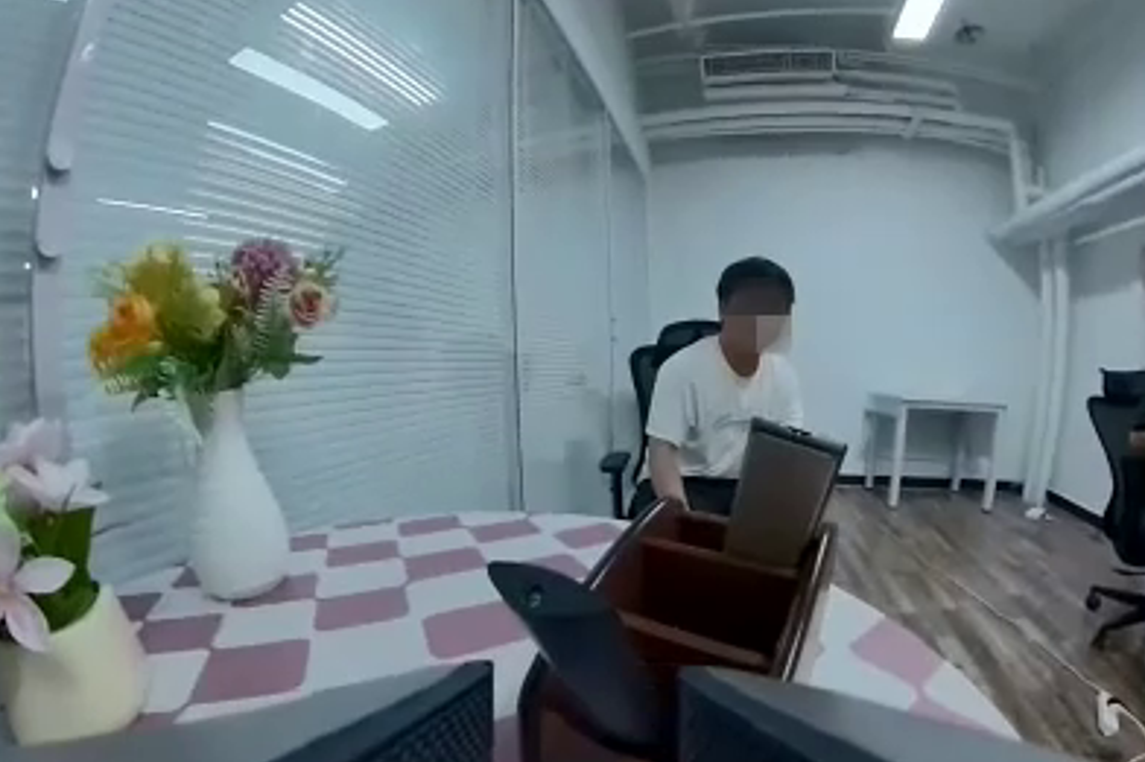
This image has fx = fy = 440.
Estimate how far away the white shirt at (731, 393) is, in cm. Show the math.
True size: about 41.3 cm
Edges: (670, 443), (779, 354)
Apparent size = sqrt((779 - 670)^2 + (443 - 354)^2) = 141 px
Distance from the camera = focal length * true size / apparent size = 440 * 41.3 / 141 = 128.9 cm
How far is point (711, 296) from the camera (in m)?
3.113
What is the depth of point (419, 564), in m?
0.458
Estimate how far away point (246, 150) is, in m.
0.465
